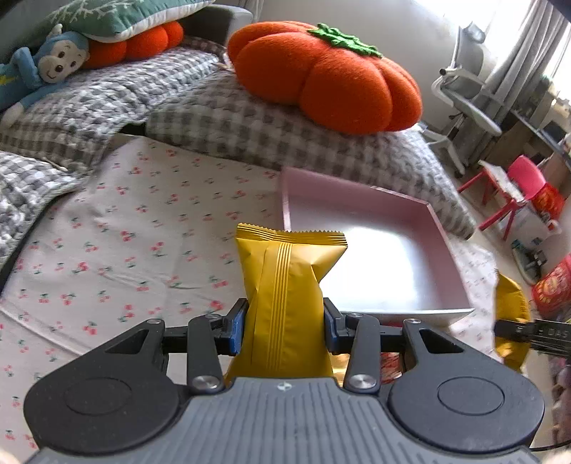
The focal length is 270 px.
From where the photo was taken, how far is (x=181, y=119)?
0.342 m

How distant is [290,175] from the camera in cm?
33.8

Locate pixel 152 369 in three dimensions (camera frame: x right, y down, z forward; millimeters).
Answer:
(-36, 35, 61)

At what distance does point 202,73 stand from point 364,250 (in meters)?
0.545

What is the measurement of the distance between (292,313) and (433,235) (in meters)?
0.345

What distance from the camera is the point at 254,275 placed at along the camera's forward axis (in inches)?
5.22

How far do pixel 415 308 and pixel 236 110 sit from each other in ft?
1.226

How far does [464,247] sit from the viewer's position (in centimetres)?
43.6

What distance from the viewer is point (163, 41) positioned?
1.472ft

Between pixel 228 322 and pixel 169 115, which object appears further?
pixel 169 115

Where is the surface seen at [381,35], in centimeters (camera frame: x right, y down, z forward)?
(75.2, -157.6, 146.3)

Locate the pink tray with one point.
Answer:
[425,250]

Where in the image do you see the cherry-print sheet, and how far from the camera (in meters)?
(125, 250), 0.249 meters

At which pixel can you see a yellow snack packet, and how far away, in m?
[285,285], 0.128 m

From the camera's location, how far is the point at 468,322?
320mm

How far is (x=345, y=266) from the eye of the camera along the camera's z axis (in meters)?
0.316

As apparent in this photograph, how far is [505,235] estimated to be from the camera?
122.3 cm

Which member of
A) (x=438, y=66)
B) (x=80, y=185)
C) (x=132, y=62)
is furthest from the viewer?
(x=438, y=66)

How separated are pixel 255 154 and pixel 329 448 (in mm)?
384
